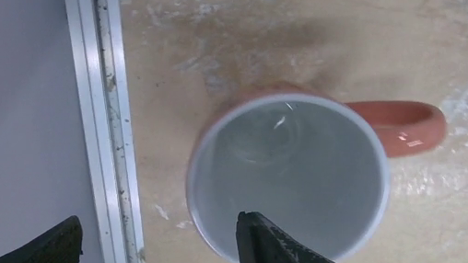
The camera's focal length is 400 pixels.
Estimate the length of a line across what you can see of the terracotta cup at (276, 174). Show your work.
Actual span ≈ 8.0 cm
Opposite edges: (190, 162), (388, 191)
Span in the image = √((388 − 190)² + (191 − 162)²) = 200 px
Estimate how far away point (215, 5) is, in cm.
23.5
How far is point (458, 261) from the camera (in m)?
0.28
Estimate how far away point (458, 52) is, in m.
0.23
